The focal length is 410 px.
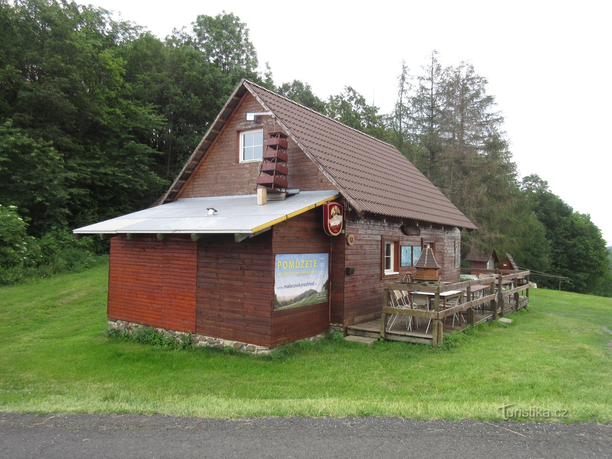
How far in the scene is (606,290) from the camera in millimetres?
50347

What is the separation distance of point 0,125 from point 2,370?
1556 cm

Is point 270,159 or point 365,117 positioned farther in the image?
point 365,117

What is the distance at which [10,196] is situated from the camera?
20.0 meters

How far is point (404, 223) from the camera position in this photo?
494 inches

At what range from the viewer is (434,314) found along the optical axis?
9.10 m

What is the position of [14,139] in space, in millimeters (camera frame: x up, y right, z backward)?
(4077, -13195, -18762)

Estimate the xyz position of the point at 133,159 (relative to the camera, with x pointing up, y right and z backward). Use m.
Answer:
(4.23, -10.49, -25.20)

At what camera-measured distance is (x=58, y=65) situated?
70.4ft

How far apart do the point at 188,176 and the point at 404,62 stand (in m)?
26.3

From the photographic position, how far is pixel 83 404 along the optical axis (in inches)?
235

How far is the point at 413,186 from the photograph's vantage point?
15280 mm

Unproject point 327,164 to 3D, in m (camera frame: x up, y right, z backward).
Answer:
(1.66, 0.56, -10.53)

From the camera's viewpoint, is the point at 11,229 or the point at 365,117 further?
the point at 365,117

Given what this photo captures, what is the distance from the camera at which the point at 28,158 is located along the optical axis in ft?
64.2

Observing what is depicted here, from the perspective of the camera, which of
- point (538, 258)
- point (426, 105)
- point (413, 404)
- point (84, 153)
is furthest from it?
point (538, 258)

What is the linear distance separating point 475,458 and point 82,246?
21.8 meters

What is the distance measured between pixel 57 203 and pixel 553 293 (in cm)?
2761

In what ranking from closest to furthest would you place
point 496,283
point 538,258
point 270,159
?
point 270,159, point 496,283, point 538,258

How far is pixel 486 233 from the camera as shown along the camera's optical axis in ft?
87.1

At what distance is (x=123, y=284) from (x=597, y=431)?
10792mm

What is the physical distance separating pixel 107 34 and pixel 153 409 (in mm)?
32147
